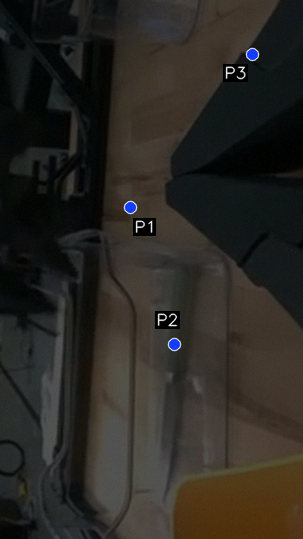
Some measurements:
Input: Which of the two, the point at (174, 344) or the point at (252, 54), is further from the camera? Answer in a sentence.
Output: The point at (174, 344), it's more distant.
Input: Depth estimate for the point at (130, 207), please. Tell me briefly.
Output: Approximately 20.8 inches.
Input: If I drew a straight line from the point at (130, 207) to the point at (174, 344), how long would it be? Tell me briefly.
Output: Straight line: 5.7 inches.
